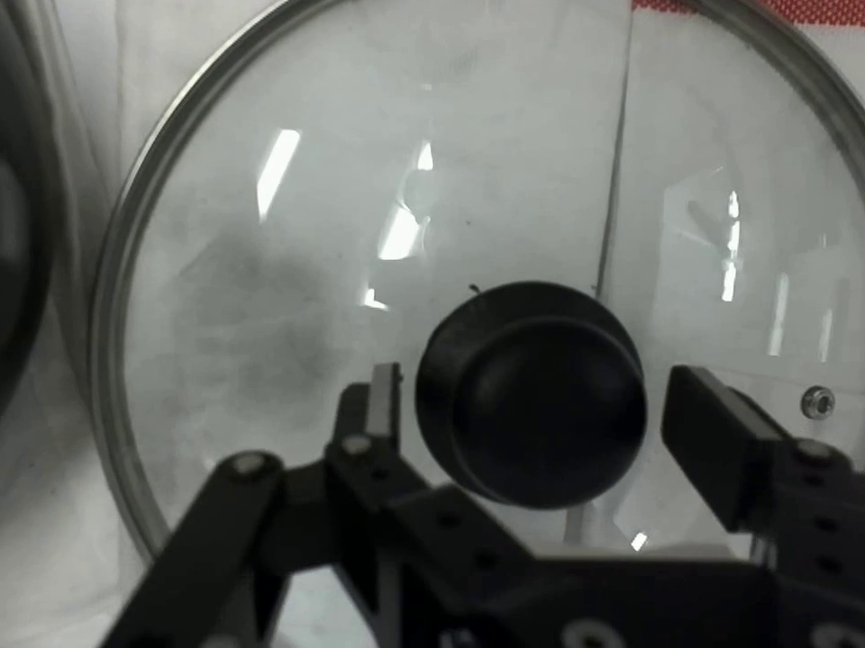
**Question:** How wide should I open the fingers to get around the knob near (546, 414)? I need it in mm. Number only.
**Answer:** 57

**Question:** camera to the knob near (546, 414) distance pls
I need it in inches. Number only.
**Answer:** 6.1

